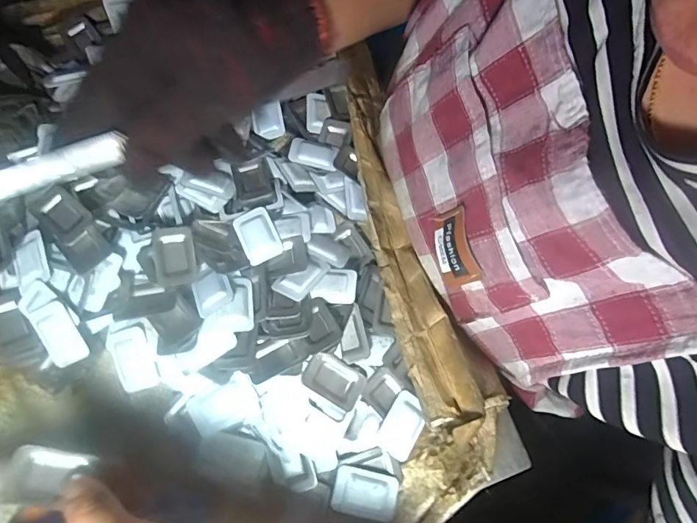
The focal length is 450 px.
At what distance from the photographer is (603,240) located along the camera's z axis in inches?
7.69

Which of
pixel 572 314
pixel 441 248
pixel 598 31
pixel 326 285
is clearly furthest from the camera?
pixel 326 285

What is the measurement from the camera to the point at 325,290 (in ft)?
1.03

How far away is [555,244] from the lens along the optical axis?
21.4cm

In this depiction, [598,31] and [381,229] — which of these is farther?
[381,229]

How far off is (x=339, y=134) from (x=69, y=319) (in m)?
0.24

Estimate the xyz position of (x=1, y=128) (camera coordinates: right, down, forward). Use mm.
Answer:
(-241, -92, 314)

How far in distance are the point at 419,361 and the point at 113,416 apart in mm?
203

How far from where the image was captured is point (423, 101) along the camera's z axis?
0.27 metres

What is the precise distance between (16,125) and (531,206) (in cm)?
34.5

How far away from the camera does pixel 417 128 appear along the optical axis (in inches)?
10.98

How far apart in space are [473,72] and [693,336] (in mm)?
162

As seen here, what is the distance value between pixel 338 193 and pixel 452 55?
13.8 centimetres

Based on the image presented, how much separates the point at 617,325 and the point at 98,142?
0.28 m

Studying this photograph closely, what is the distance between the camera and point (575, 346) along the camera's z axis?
0.23 m

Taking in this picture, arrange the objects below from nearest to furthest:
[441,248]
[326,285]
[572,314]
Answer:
[572,314] → [441,248] → [326,285]

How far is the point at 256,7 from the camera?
0.795 ft

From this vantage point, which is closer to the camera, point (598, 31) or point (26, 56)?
point (598, 31)

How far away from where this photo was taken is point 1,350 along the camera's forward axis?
11.08 inches

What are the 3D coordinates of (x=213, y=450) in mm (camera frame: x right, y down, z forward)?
(-84, 118, 282)

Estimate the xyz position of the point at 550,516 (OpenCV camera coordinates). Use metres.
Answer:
(0.133, 0.167, 0.296)

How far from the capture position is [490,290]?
0.25 m
